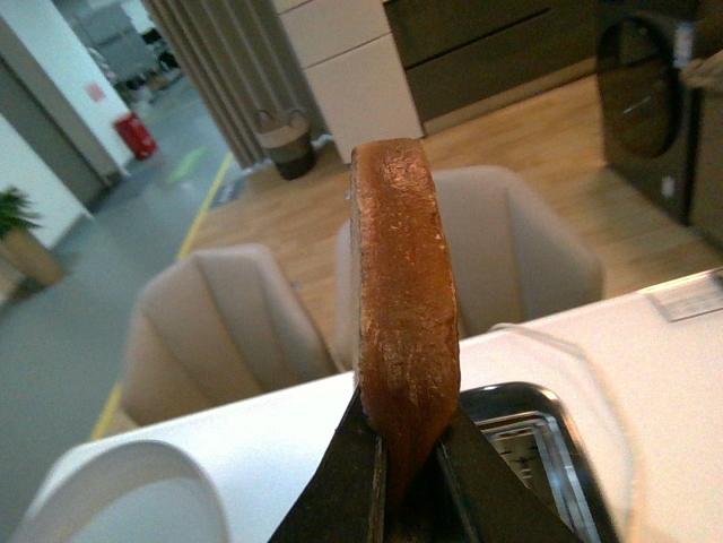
At what distance from the camera does the plate located at (x=114, y=498) appear, in cm?

Looks like 32.8 cm.

I'd like to know the distance between the bread located at (x=406, y=307) and the toaster located at (x=531, y=454). Use cm.

Close to 40.2 cm.

What's the depth to the toaster located at (x=531, y=454), in cm?

Estimated at 41.8 cm.

